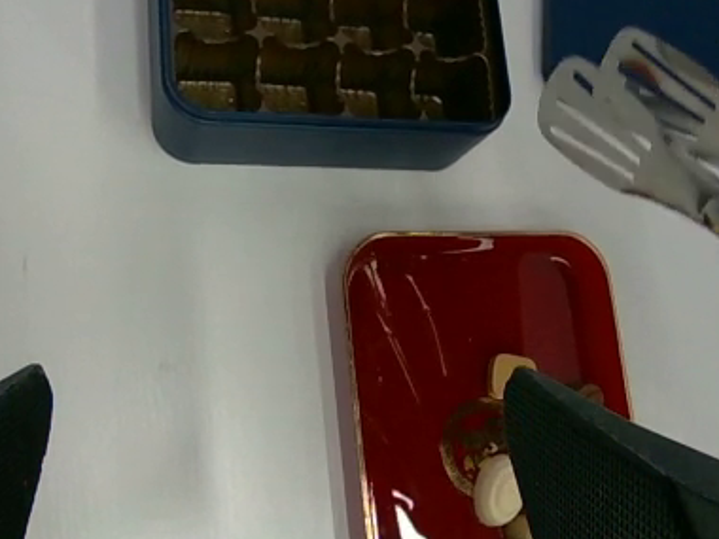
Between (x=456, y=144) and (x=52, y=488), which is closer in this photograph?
(x=52, y=488)

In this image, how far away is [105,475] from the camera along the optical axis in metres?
0.338

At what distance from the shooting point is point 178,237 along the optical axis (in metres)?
0.379

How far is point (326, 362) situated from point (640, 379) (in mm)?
199

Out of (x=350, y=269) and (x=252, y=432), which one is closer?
(x=252, y=432)

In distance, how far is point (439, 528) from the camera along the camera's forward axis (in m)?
0.389

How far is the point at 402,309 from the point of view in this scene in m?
0.411

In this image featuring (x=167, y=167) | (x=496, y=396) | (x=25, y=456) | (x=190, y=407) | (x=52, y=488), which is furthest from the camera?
(x=496, y=396)

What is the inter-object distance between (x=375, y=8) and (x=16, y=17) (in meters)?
0.192

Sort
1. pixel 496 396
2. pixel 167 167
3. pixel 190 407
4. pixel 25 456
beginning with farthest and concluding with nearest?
pixel 496 396 → pixel 167 167 → pixel 190 407 → pixel 25 456

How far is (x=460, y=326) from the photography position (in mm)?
422

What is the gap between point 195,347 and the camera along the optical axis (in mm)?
368

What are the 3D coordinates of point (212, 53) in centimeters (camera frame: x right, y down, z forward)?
(-7.5, -10.9, 37.4)

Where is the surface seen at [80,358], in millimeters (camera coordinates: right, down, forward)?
(-135, 43, 347)

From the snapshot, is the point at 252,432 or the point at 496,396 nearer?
the point at 252,432

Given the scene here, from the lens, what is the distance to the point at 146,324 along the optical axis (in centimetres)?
36.2

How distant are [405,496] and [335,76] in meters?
0.222

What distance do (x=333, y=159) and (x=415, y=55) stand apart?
6.9cm

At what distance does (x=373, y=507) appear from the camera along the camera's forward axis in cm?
37.4

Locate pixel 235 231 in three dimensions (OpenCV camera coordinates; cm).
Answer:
(-6.6, -2.0, 39.1)

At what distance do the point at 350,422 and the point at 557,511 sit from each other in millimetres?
270

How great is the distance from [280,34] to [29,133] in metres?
0.143

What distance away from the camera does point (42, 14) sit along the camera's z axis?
0.381 m
